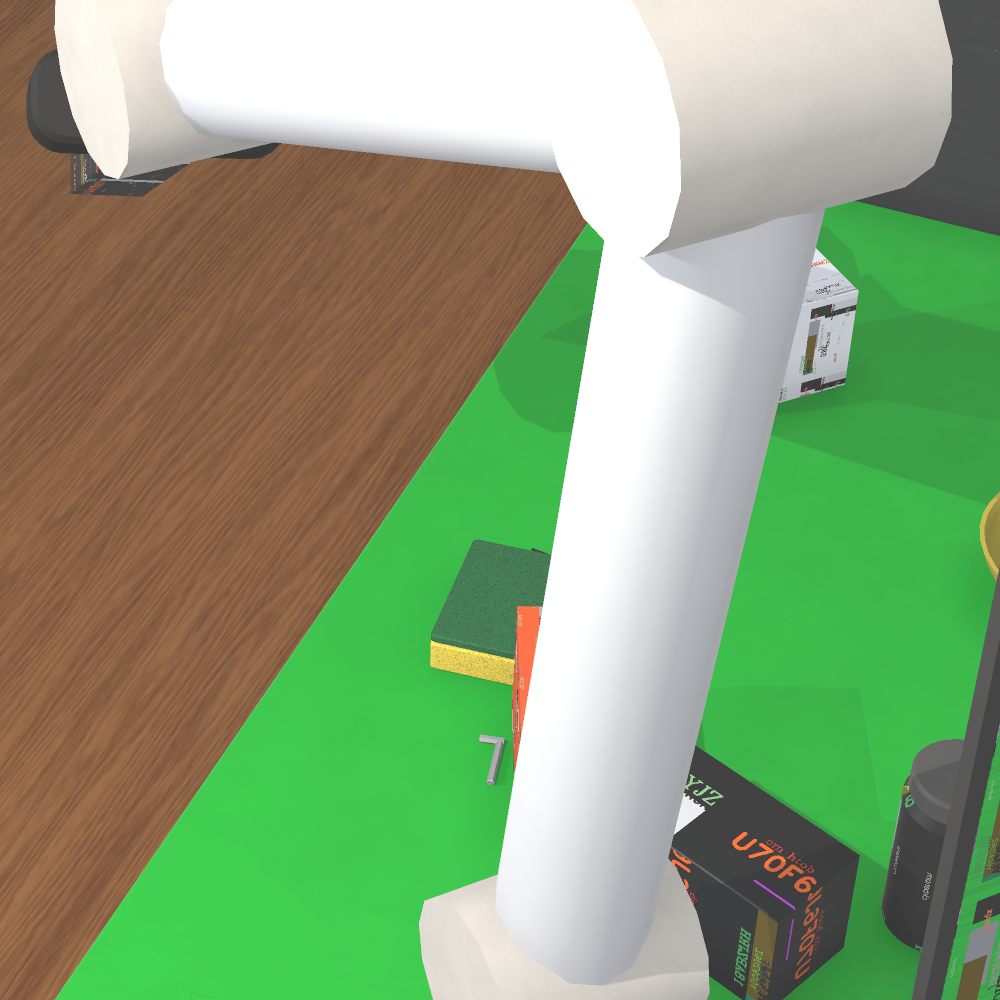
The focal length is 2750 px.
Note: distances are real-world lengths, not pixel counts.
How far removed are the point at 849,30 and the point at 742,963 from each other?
67.9 cm

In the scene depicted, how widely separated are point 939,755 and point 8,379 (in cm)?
200.4

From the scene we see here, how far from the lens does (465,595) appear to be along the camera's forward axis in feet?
5.52

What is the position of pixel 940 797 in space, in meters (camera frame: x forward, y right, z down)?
(1.441, 0.231, 0.156)

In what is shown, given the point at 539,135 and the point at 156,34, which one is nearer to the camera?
the point at 539,135

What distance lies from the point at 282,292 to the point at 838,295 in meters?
1.66

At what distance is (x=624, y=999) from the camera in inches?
51.34

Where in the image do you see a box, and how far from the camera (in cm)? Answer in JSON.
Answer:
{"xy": [759, 882], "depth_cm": 144.4}

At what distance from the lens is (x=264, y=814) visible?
1572 mm

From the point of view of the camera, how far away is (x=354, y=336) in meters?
3.37

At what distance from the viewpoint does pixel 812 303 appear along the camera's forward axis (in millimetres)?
1847

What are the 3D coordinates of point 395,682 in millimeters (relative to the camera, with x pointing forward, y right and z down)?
(1661, -63, 110)

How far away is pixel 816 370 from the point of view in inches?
74.36

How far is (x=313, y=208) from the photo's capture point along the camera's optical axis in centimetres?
358.0

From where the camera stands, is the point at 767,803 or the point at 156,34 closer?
the point at 156,34

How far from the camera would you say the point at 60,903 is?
2635 millimetres

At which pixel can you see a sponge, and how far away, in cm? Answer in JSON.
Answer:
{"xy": [487, 610], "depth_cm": 167.3}

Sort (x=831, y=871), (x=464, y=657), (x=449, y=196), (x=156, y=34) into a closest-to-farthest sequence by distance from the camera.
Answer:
(x=156, y=34), (x=831, y=871), (x=464, y=657), (x=449, y=196)

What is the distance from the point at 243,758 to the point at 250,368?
1735mm
